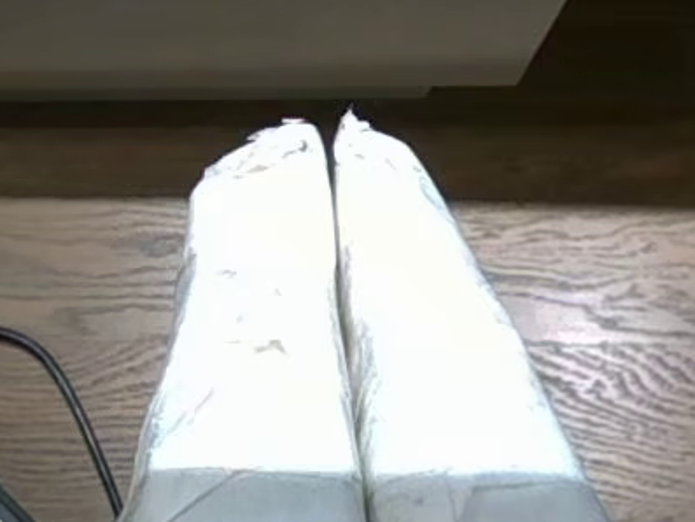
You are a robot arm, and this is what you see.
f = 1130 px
### Give me the range from the camera to the spot at pixel column 625, row 363. In centimeters, please. Spell it out.
Eighty-four centimetres

### Tell me how much more distant the spot at pixel column 648, row 186 is than the spot at pixel column 354, row 56. In centimeters, please. Spell it out.
Thirteen centimetres

### How much distance separates the camera from the spot at pixel column 49, row 79, in centimeters? Spell it out.
Seventy-seven centimetres

### Distance, the spot at pixel column 625, row 363 to the spot at pixel column 49, row 79, in centimeters? Spell it out.
Forty-six centimetres

### Give me the direct distance from the spot at pixel column 648, row 186 to the spot at pixel column 601, row 126. In centimeters, please. Spell it out.
Six centimetres

### The spot at pixel column 601, row 126 vs the spot at pixel column 72, row 72: is the first one nearer the camera?
No

### The spot at pixel column 354, row 56 and the spot at pixel column 261, row 88: distance, in centimeters? Spell it out.
Nine centimetres

### distance camera the spot at pixel column 261, row 88
In centimeters, please. Spell it out.
Eighty centimetres

